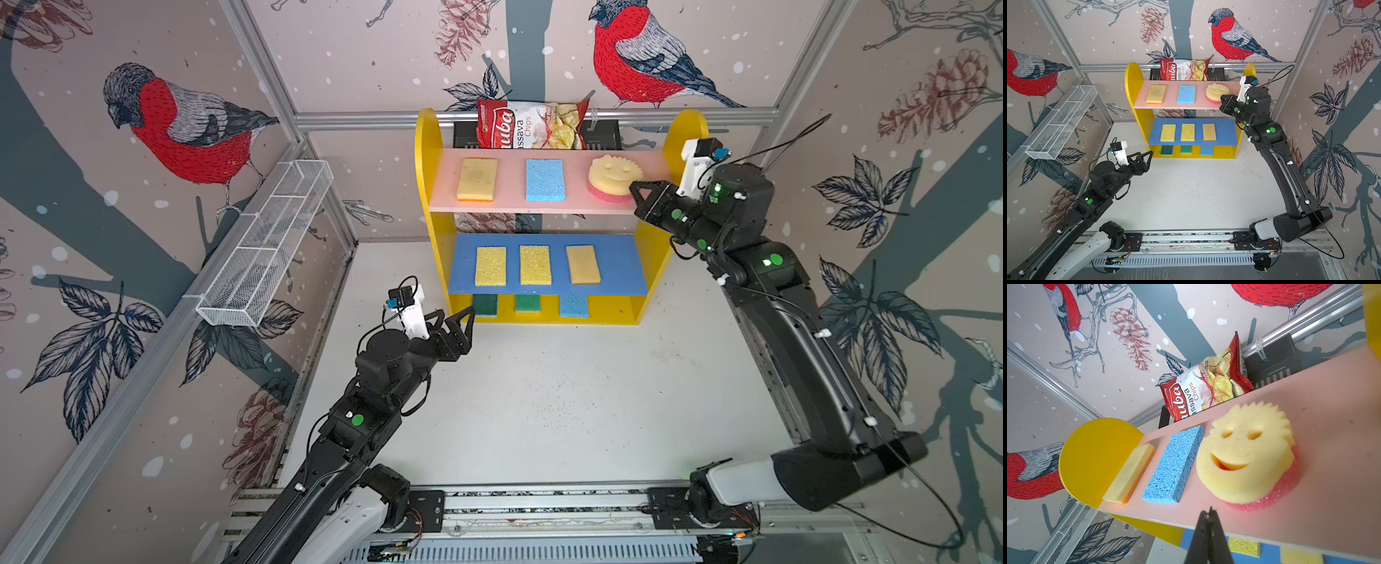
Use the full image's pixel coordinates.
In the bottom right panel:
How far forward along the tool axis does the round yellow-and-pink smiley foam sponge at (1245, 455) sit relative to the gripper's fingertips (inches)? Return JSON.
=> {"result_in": 2.1}
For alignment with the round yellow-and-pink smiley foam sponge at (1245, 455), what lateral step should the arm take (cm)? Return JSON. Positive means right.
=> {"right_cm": 3.2}
